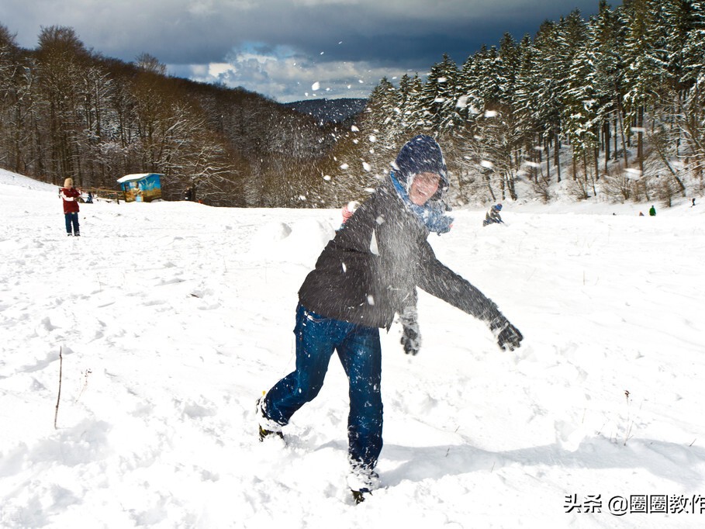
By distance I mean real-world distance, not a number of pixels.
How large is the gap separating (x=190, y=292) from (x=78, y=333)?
183cm

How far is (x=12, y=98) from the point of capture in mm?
53828

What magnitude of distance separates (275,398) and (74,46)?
70.5 metres

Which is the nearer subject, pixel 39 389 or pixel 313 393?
pixel 313 393

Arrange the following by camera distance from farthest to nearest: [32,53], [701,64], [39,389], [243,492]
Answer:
1. [32,53]
2. [701,64]
3. [39,389]
4. [243,492]

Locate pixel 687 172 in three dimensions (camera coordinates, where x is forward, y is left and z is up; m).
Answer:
(39.83, -27.86, 7.65)

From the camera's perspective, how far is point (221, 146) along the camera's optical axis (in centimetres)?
5560

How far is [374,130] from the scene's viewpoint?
51.2ft

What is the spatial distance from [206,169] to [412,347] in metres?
52.5

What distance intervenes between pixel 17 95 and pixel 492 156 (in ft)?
176

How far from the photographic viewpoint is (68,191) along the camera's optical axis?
12747mm

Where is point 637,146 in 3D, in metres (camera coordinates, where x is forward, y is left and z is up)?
(47.24, -28.18, 11.61)

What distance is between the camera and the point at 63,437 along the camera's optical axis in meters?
2.86

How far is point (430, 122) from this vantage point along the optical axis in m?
35.3

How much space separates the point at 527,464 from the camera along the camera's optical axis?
3070mm

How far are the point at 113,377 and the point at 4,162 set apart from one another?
61690 millimetres

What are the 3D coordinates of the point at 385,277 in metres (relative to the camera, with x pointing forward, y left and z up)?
(2.71, -0.18, -0.07)

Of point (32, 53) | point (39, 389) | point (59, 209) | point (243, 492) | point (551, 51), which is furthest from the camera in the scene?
point (32, 53)

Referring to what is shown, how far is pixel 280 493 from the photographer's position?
2.64 meters

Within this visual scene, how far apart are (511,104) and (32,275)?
52.0m

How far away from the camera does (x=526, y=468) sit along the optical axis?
301cm

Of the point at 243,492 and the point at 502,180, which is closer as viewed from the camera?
the point at 243,492

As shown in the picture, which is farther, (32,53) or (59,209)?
(32,53)
